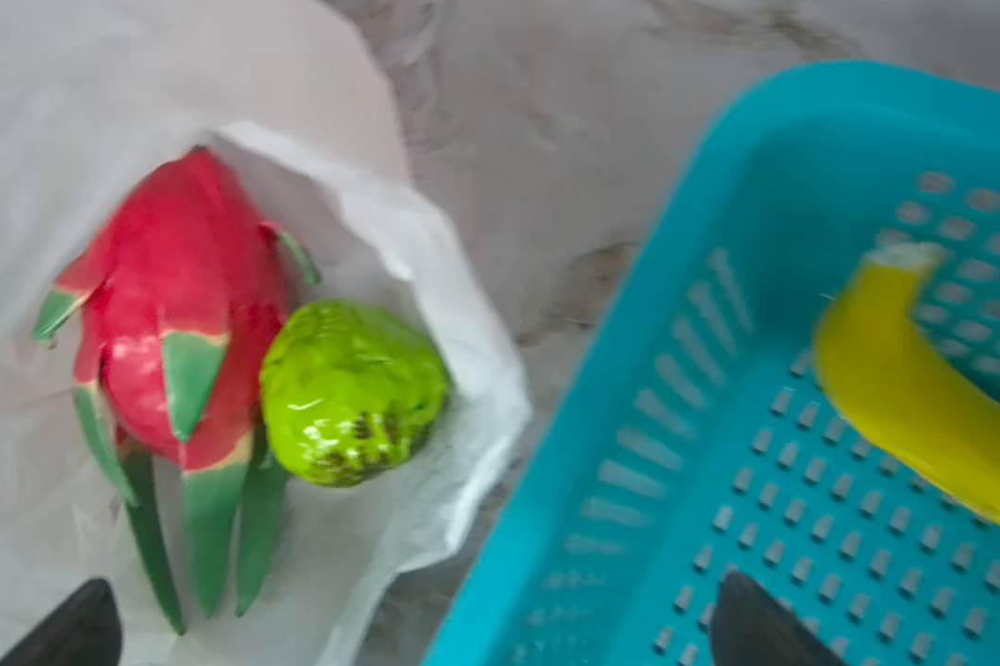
<question>Which side of the red dragon fruit at pixel column 177, row 285, right or left from the camera's view, is farther from the light green bumpy fruit at pixel column 351, row 370 for a hand to reach in?</question>
<answer>left</answer>
<question>To have a horizontal scan of the image reach the red dragon fruit at pixel column 177, row 285 only after the light green bumpy fruit at pixel column 351, row 370, should it begin at the right or left edge?</question>
<answer>right</answer>
